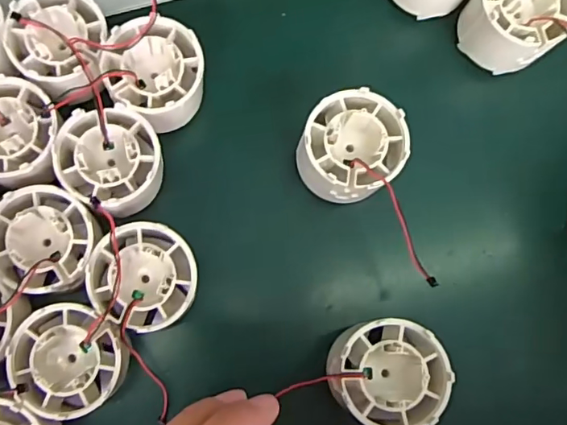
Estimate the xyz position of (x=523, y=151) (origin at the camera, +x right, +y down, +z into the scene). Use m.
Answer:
(0.140, -0.035, 0.330)

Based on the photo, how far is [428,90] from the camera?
34.1cm

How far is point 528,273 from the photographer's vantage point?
31.1cm

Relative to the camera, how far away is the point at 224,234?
0.309 meters

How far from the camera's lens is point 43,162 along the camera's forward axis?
246 millimetres

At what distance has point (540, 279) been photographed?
1.011ft

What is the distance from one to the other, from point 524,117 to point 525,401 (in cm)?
16.4

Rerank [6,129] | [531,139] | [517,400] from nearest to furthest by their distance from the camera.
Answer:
[6,129] → [517,400] → [531,139]

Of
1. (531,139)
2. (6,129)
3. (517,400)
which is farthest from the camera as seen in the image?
(531,139)

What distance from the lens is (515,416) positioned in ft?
0.934

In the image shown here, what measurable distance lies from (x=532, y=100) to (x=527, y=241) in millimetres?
85

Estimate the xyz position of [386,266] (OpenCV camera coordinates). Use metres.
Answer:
(0.060, 0.034, 0.320)

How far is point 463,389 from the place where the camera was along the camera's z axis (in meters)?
0.294

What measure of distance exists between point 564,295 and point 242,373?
0.184 metres

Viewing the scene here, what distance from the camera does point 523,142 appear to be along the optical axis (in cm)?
33.1

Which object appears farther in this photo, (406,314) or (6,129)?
(406,314)

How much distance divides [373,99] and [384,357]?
131 mm

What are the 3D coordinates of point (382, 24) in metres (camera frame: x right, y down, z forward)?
(0.058, -0.113, 0.333)

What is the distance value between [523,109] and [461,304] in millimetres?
123

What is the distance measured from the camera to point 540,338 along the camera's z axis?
0.299 meters

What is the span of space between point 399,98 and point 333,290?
12.7 centimetres

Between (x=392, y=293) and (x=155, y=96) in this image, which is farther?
(x=392, y=293)

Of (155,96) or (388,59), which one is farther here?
(388,59)
